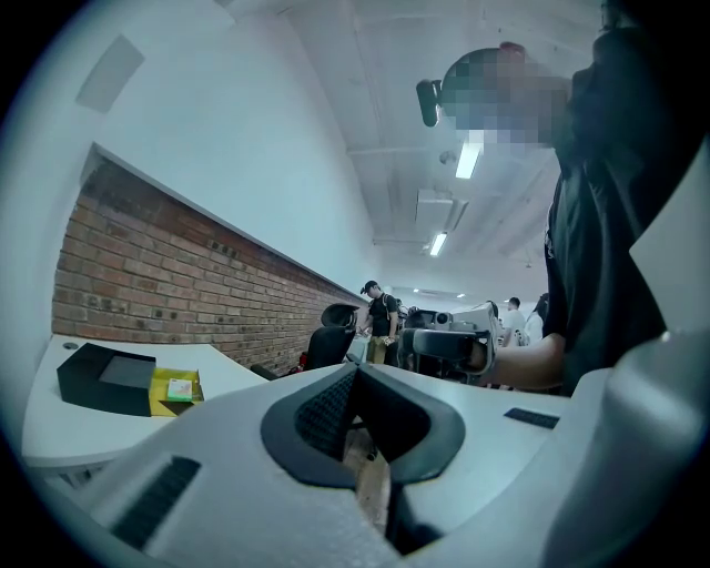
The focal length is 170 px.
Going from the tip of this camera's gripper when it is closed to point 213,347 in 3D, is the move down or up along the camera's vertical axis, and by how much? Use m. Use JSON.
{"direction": "down", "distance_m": 0.320}

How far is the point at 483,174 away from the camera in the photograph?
1.998 meters

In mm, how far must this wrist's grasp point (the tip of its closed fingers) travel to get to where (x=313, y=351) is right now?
865

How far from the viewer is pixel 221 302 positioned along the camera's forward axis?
0.852 metres

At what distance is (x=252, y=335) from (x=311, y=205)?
3.926 feet

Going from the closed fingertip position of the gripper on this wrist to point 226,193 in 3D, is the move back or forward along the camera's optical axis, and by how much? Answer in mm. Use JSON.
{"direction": "forward", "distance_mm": 559}

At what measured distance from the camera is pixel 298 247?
1.337 meters

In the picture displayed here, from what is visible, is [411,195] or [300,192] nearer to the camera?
[300,192]

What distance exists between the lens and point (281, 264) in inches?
53.19

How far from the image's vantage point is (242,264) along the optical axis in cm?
98.3

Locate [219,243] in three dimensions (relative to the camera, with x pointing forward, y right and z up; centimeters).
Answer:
(80.3, -79.0, 22.3)

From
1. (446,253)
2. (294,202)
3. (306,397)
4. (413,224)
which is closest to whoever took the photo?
(306,397)

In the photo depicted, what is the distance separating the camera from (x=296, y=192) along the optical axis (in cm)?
119.9

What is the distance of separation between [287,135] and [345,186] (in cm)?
122.9

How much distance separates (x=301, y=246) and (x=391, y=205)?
7.938 feet

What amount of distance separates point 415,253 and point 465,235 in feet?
4.732

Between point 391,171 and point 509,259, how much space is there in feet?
15.300

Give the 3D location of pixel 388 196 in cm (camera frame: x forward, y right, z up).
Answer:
(287.9, 62.2, 158.0)

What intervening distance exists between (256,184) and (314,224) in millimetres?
720

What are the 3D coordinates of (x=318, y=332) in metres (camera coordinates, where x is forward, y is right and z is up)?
(0.889, -0.200, -0.278)

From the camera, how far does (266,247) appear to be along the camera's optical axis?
1.082 m

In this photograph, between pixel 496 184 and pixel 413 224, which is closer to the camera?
pixel 496 184

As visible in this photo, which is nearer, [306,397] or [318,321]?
[306,397]

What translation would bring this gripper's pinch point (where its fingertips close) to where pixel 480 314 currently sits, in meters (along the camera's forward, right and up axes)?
(0.091, 0.169, 0.007)

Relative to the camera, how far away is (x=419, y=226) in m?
2.984

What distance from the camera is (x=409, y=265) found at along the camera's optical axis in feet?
15.870

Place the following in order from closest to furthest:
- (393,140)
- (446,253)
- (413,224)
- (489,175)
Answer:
(393,140)
(489,175)
(413,224)
(446,253)
